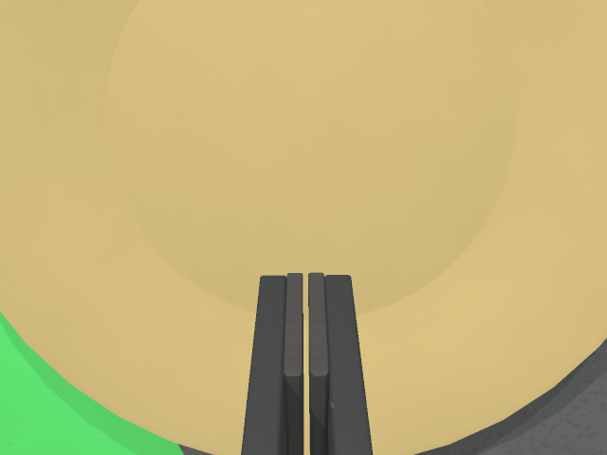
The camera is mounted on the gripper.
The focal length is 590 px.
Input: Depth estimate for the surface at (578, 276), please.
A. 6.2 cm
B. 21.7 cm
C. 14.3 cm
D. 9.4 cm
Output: B.
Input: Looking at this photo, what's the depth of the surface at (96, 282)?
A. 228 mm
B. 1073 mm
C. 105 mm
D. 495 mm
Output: A.
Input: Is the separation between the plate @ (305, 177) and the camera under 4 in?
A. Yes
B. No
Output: B.
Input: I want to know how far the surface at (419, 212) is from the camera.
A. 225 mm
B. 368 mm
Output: A.
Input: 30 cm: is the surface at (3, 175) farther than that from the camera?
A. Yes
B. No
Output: B.
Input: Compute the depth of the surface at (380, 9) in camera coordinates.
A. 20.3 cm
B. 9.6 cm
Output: A.
